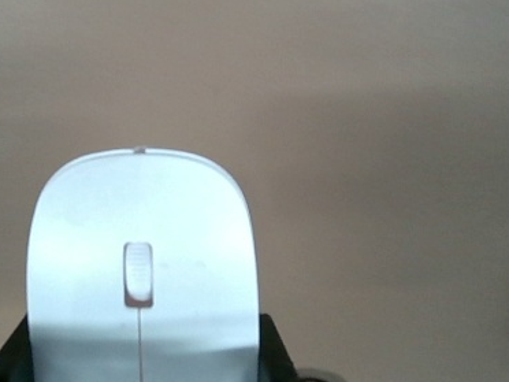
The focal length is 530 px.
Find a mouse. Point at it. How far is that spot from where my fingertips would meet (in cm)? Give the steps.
Where the fingertips would meet: pixel (148, 354), depth ≈ 16.4 cm
Mouse: pixel (142, 295), depth ≈ 12.6 cm
Ahead = object depth − fingertip depth = 12.6 − 16.4 = -3.8 cm
Right of the fingertips ≈ 0.1 cm
Down from the fingertips ≈ -2.9 cm
Distance = √(ahead² + right² + down²) = √((-3.8)² + 0.1² + (-2.9)²) = 4.8 cm
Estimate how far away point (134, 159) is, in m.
0.127
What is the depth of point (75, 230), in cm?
12.7
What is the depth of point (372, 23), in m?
0.279
